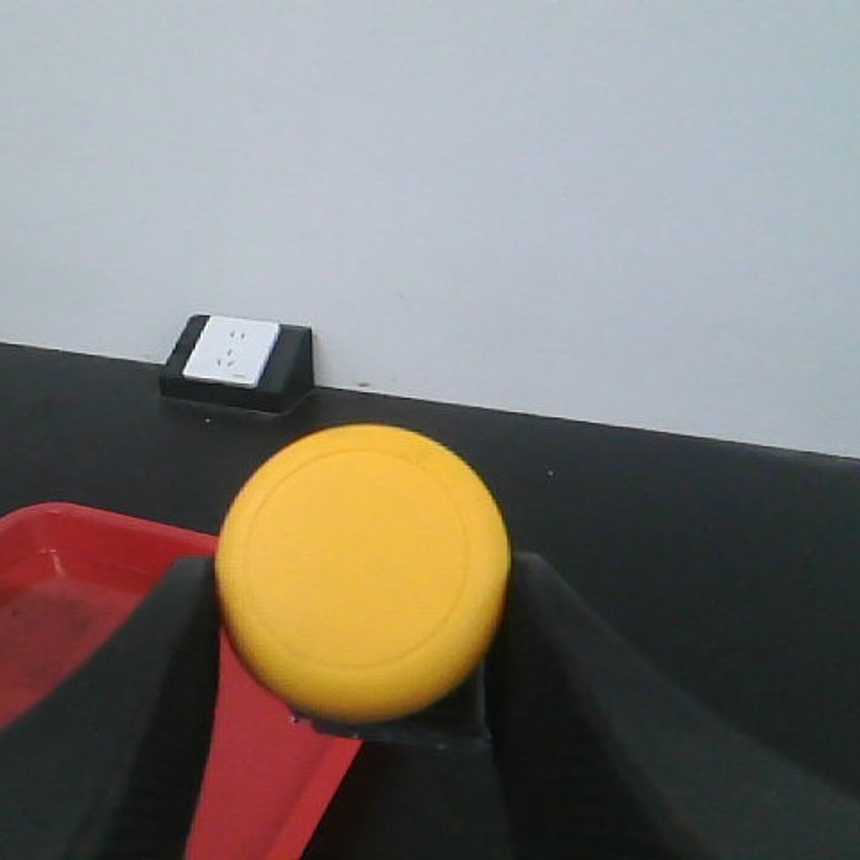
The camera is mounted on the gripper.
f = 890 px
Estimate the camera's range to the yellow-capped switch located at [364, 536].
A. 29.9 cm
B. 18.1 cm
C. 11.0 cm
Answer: C
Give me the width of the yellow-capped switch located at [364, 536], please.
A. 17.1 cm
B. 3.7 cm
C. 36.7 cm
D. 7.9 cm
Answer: B
